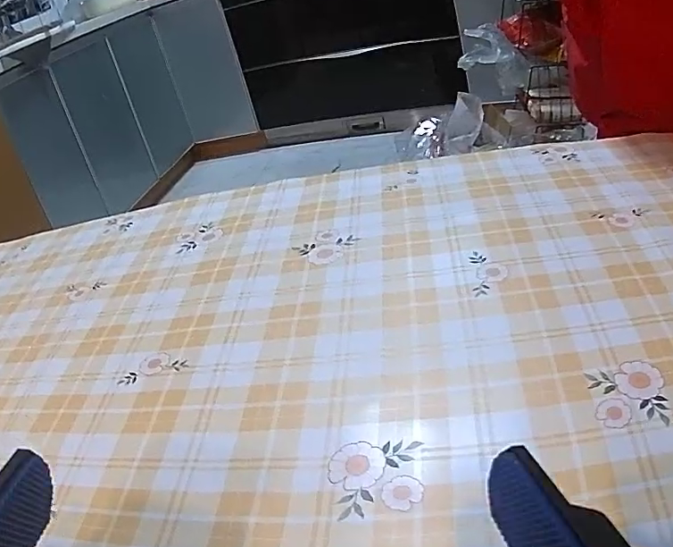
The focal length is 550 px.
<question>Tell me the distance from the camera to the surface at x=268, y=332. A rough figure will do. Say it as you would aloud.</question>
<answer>forty-nine centimetres</answer>
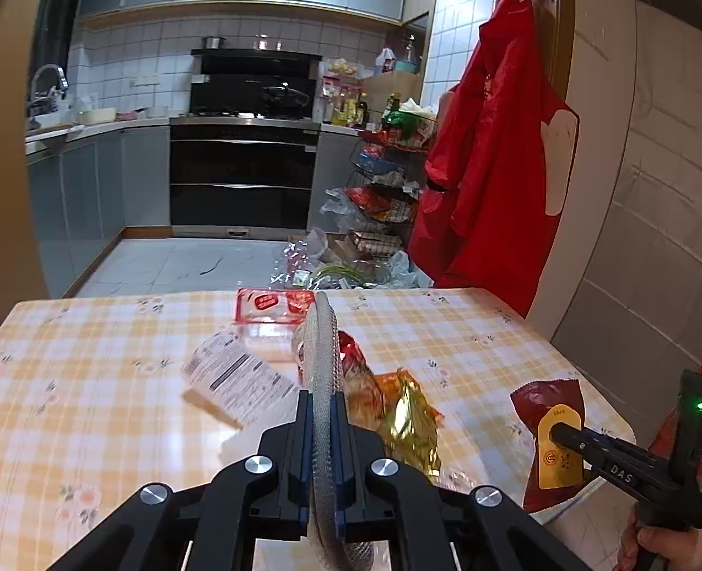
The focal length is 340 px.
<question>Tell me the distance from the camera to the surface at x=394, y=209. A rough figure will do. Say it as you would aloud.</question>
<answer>one hundred sixty-one centimetres</answer>
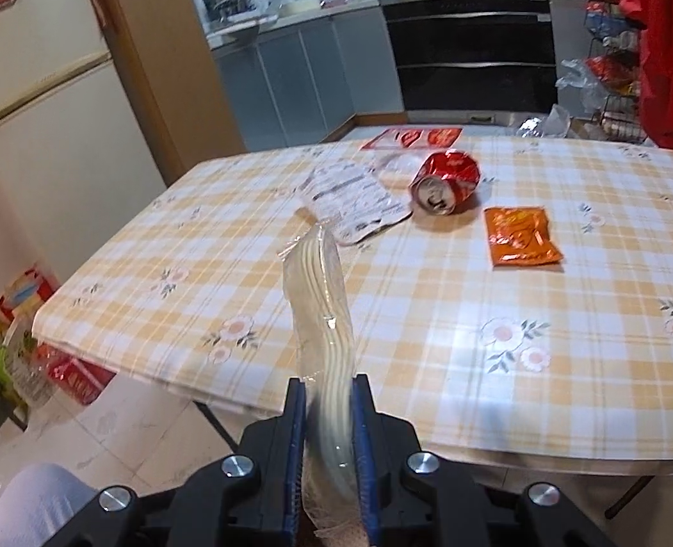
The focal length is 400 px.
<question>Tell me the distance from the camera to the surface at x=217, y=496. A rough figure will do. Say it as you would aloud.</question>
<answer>six centimetres</answer>
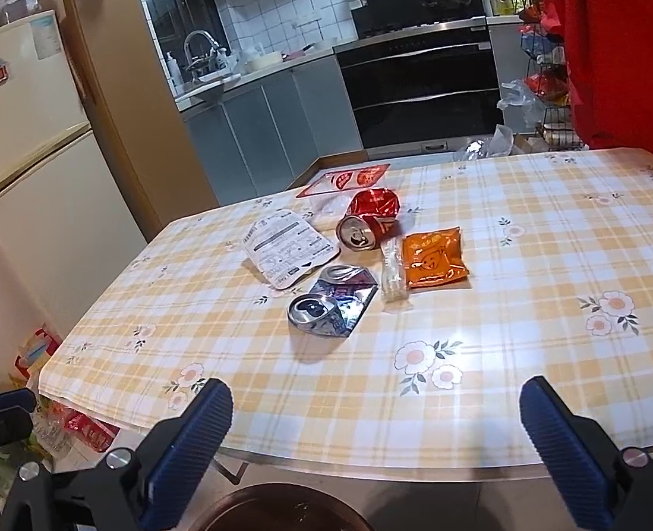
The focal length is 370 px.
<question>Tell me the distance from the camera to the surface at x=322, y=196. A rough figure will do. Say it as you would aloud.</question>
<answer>seventy-two centimetres</answer>
